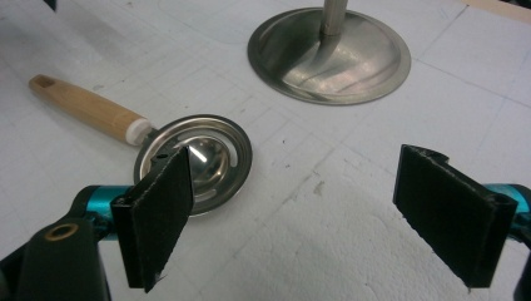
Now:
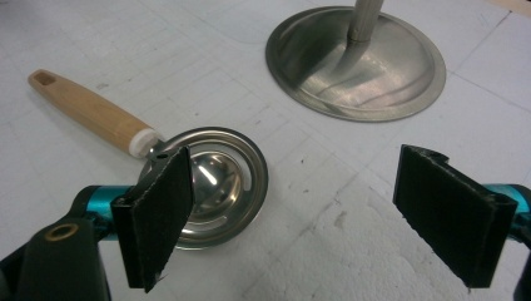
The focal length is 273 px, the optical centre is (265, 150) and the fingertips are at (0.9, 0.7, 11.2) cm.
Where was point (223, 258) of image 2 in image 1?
[215, 226]
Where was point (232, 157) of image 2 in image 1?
[220, 140]
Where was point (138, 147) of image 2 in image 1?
[134, 134]
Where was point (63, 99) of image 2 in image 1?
[62, 98]
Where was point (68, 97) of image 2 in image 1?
[67, 96]
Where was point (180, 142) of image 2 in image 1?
[173, 129]
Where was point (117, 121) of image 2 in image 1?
[113, 113]
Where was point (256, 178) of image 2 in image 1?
[241, 158]
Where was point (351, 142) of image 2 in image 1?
[327, 122]
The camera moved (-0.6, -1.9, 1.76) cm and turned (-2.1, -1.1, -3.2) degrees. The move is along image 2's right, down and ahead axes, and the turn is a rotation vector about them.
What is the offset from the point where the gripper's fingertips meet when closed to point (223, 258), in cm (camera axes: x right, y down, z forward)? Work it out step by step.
Same point in image 1: (215, 226)
Lens distortion: small
Without the rotation = (215, 226) rotated by (2.1, 1.1, 3.2) degrees = (217, 212)
Disparity in y = 212 − 258 = -46 px
Pixels from centre = 212 − 150 = 62 px
Depth = (focal length × move down − pixels from centre × move ahead) / disparity = (273 × (-1.9) − 62 × 1.76) / (-46) = (-518.7 − 109.12) / (-46) = -627.82 / (-46) = 13.6 cm
Right of the camera = (x − centre x) × depth / focal length = (223 − 265) × 13.6 / 273 = -2.1 cm
Down from the camera = (y − centre y) × depth / focal length = (258 − 150) × 13.6 / 273 = 5.4 cm
From the fingertips = (right, down, depth) − fingertips = (-2.1, 5.4, 13.6) − (0.9, 0.7, 11.2) = (-3.0, 4.7, 2.4) cm
Would the fingertips close on that exact spot? no
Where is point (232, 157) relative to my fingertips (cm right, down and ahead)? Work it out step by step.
Same point in image 1: (220, 140)
Lens distortion: small
Without the rotation = (220, 140) rotated by (2.1, 1.1, 3.2) degrees = (226, 128)
Disparity in y = 128 − 157 = -29 px
Pixels from centre = 128 − 150 = -22 px
Depth = (focal length × move down − pixels from centre × move ahead) / disparity = (273 × (-1.9) − (-22) × 1.76) / (-29) = (-518.7 − (-38.72)) / (-29) = -479.98 / (-29) = 16.6 cm
Right of the camera = (x − centre x) × depth / focal length = (232 − 265) × 16.6 / 273 = -2.0 cm
Down from the camera = (y − centre y) × depth / focal length = (157 − 150) × 16.6 / 273 = 0.4 cm
From the fingertips = (right, down, depth) − fingertips = (-2.0, 0.4, 16.6) − (0.9, 0.7, 11.2) = (-2.9, -0.3, 5.4) cm
Would the fingertips close on that exact spot? no
